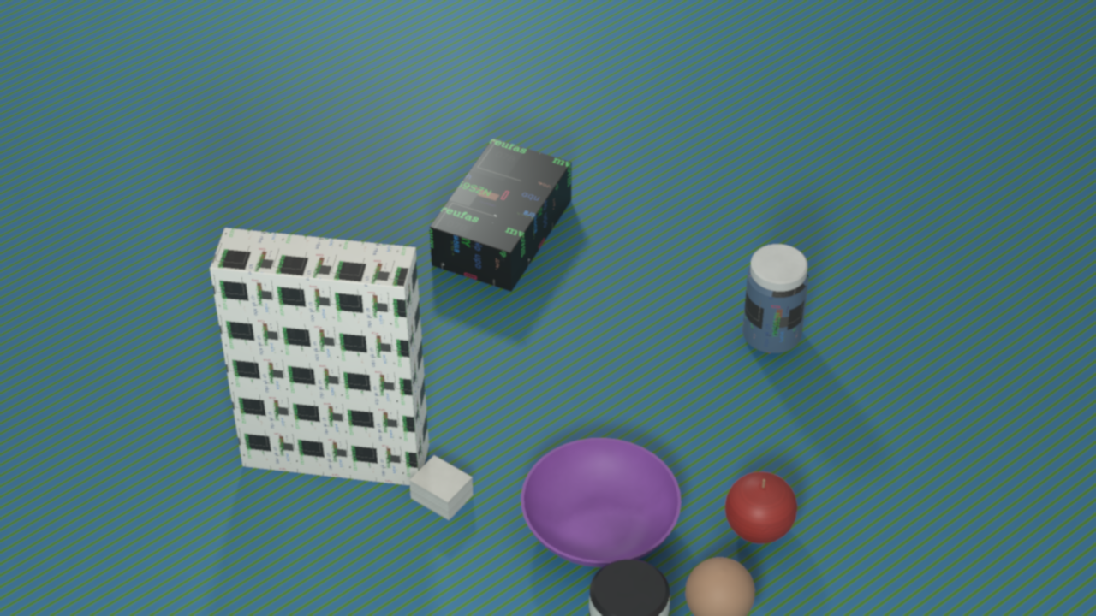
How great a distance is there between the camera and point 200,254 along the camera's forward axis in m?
2.427

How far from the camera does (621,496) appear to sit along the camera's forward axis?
217.7 centimetres

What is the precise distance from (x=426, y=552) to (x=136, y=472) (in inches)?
12.60

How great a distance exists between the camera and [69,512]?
217.1cm

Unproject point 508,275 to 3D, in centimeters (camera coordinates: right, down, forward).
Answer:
(-4.4, -3.6, 236.6)

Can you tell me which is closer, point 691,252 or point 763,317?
point 763,317

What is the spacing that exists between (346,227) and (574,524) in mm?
505

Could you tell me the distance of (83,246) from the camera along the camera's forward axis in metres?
2.436

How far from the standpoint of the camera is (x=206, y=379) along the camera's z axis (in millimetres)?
2295

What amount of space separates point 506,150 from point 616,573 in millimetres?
649

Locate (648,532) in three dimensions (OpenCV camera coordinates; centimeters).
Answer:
(10.0, 22.4, 213.9)

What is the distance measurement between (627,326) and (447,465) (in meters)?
0.292

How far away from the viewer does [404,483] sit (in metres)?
2.192

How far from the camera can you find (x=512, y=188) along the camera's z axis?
241.0 centimetres

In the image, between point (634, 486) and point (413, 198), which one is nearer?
point (634, 486)

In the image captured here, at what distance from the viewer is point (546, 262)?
2416 millimetres
